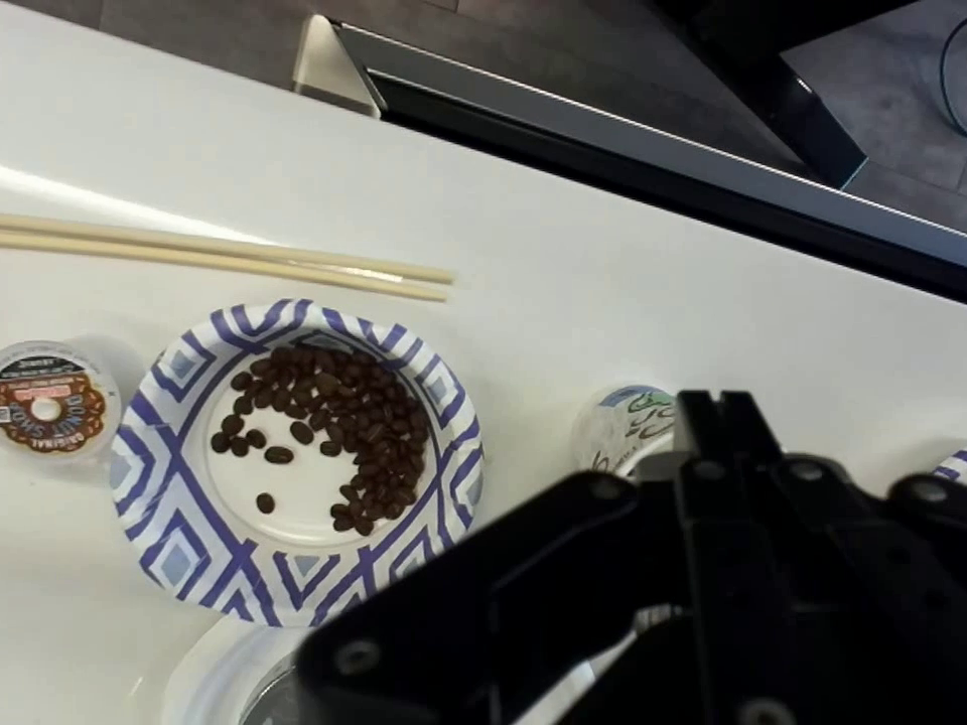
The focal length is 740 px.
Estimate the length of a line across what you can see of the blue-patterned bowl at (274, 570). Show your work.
True size ≈ 14.9 cm
Edge pixels: (136, 545), (444, 363)
Size in the image = sqrt((444 - 136)^2 + (545 - 363)^2) = 358 px
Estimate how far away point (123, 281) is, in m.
0.321
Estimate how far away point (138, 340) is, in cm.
32.8
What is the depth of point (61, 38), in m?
0.296
